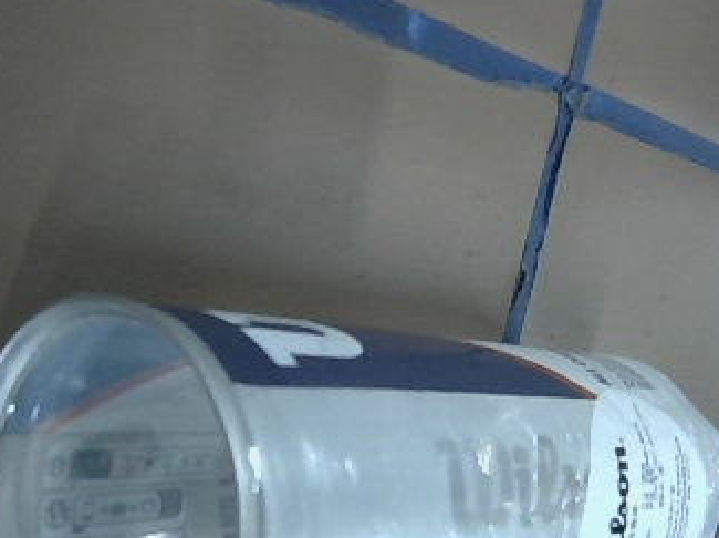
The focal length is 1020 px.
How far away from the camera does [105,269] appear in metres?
0.199

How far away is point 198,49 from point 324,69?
36 mm

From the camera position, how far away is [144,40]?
0.644 ft

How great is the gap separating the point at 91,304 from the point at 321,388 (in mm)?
46

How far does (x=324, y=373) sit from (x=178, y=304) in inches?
2.16

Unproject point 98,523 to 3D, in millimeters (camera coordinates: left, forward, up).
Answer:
(53, 203, -51)

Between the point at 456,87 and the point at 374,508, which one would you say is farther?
the point at 456,87

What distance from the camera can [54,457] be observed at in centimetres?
19.4

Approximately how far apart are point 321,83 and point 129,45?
52 millimetres

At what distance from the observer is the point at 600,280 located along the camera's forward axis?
1.165ft

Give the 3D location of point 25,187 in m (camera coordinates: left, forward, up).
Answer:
(0.059, 0.183, 0.014)

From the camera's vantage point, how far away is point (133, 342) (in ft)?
0.625

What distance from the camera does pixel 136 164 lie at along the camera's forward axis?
0.200m

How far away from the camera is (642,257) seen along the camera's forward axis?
0.375m

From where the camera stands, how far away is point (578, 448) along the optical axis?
0.223m

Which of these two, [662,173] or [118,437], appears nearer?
[118,437]

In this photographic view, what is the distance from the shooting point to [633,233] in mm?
366

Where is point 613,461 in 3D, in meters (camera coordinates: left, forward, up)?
(-0.059, 0.234, -0.045)

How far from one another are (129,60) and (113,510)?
0.290 ft

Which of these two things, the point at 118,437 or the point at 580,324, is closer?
the point at 118,437

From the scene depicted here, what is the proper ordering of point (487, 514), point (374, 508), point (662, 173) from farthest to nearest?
point (662, 173) → point (487, 514) → point (374, 508)

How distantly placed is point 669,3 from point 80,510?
25.5 centimetres

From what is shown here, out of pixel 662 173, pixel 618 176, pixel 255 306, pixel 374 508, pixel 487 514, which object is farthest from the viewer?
pixel 662 173
